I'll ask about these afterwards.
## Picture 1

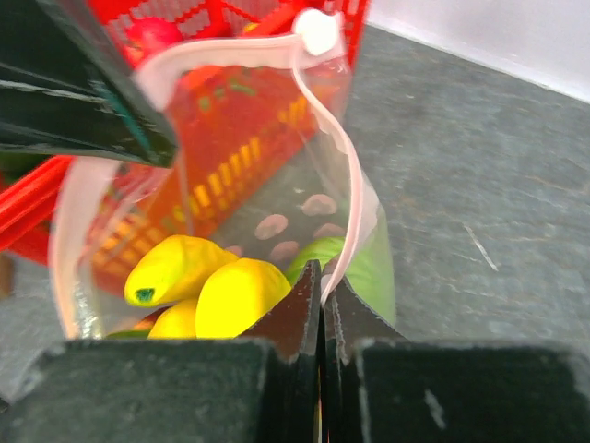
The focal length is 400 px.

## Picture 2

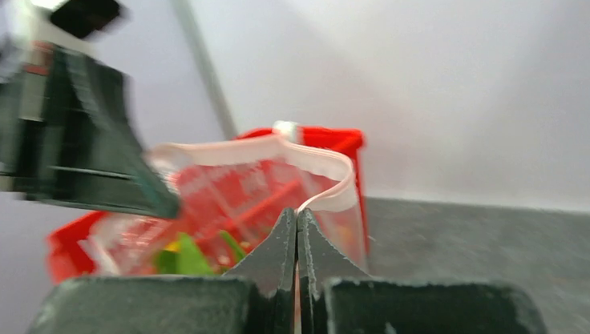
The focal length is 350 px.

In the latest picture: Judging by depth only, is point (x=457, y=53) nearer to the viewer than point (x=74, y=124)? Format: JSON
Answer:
{"estimate": false}
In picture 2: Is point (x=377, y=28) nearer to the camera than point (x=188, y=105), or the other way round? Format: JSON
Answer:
{"estimate": "point (x=377, y=28)"}
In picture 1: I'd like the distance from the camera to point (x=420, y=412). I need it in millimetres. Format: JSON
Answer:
{"estimate_mm": 30}
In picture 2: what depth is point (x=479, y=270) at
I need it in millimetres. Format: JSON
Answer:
{"estimate_mm": 533}
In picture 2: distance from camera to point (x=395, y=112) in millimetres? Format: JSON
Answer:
{"estimate_mm": 739}
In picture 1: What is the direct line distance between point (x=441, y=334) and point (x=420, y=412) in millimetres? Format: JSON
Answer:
{"estimate_mm": 423}
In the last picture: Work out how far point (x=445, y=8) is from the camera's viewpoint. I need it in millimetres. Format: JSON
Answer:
{"estimate_mm": 599}
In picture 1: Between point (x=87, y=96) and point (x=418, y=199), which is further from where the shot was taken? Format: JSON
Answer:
{"estimate": "point (x=418, y=199)"}
